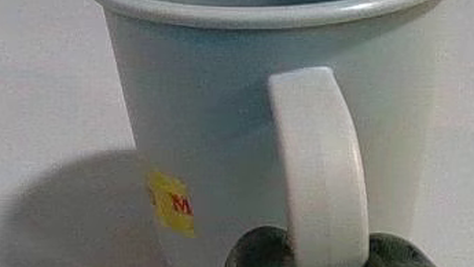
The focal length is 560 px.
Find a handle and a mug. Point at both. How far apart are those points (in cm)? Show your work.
Handle: at (319, 150), depth ~ 8.9 cm
Mug: at (274, 43), depth ~ 10.3 cm
Gap across the image ~ 2.3 cm
Depth gap = 10.3 - 8.9 = 1.4 cm
Total distance = sqrt(gap across the image**2 + depth gap**2) = sqrt(2.3**2 + 1.4**2) = 2.7 cm
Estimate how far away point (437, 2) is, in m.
0.120
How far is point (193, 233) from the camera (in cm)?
15.0
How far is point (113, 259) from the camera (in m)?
0.170
